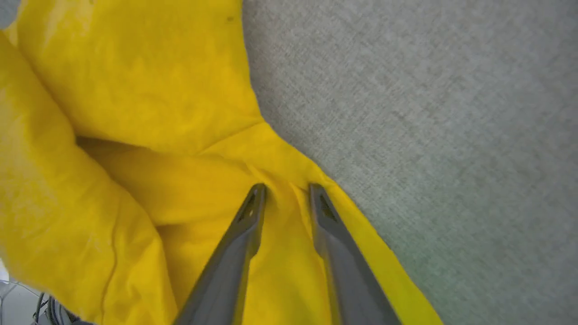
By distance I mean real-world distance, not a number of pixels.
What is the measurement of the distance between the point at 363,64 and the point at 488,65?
47 millimetres

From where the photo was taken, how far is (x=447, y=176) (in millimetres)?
89

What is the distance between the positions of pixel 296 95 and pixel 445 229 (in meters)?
0.08

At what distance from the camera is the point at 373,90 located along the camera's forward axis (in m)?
0.09

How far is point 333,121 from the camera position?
9.4cm

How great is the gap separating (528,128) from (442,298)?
7.8cm

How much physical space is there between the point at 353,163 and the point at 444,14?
0.07 meters

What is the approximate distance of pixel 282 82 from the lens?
97mm

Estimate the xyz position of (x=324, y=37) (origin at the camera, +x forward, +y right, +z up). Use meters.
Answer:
(0.091, 0.015, 0.051)

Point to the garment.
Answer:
[136,90]

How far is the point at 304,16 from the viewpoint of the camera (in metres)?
0.09

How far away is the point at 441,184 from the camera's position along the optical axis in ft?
0.29

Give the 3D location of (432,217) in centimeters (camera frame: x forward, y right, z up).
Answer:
(9.2, 6.0, -2.3)

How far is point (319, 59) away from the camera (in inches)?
3.62

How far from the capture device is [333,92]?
3.63 inches
